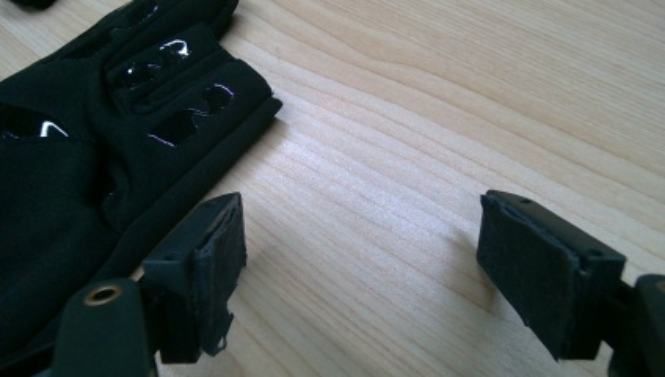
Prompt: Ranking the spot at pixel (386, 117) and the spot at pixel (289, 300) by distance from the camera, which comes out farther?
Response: the spot at pixel (386, 117)

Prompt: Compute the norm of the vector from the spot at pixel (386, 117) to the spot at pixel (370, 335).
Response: 3.2 in

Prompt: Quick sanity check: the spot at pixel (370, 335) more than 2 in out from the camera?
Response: yes

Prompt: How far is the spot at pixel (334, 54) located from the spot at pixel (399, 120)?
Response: 1.8 in

